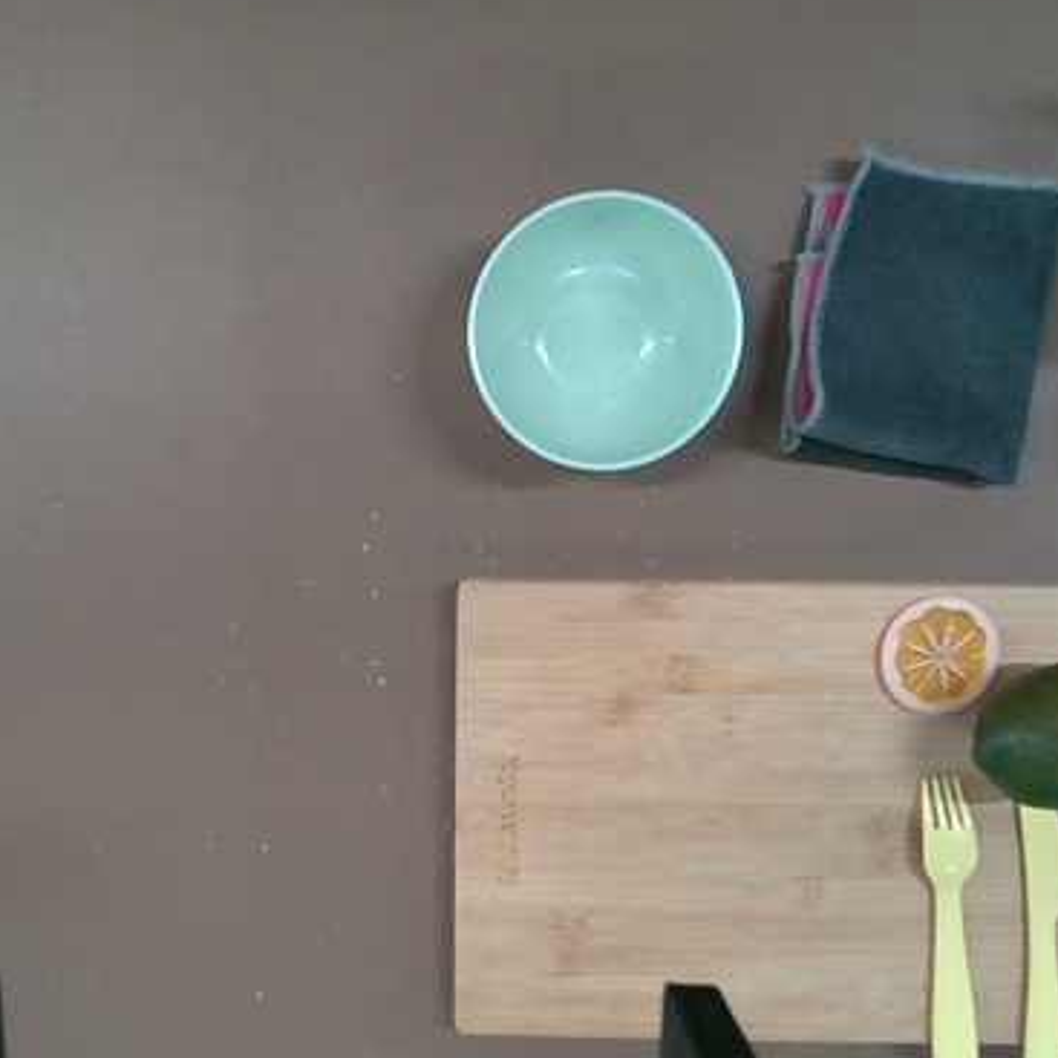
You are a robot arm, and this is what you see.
1. Return the name of the smaller real object: the orange slice at (938, 650) or the green bowl at (603, 318).
The orange slice.
2. In terms of the image's left and right, which way does the orange slice at (938, 650) go to reach the green bowl at (603, 318)?
Left.
3. is the yellow knife at (1039, 828) down or up from the green bowl at (603, 318) in the frame
Down.
4. Pretend the robot grabs the orange slice at (938, 650) and brings it to the wooden cutting board at (687, 765). Does the gripper carry it left or right in the frame?
Left.
5. In comparison with the wooden cutting board at (687, 765), is the yellow knife at (1039, 828) positioned left or right in the photo?
Right.
